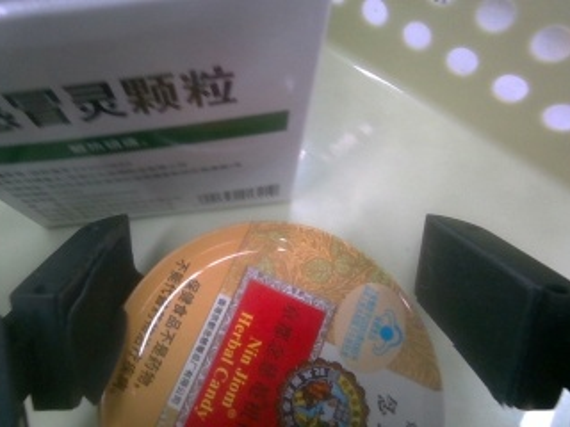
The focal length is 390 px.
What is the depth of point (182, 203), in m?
0.111
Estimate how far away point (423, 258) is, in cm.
9.1
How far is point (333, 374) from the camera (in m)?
0.078
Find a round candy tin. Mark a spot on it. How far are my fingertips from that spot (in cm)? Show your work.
Where the fingertips would meet: pixel (270, 239), depth ~ 11.4 cm
Round candy tin: pixel (276, 337), depth ~ 8.1 cm
Ahead = object depth - fingertip depth = 8.1 - 11.4 = -3.3 cm
Right of the fingertips ~ -0.1 cm
Down from the fingertips ~ 1.8 cm
Straight-line distance = sqrt(ahead**2 + right**2 + down**2) = sqrt((-3.3)**2 + (-0.1)**2 + 1.8**2) = 3.8 cm
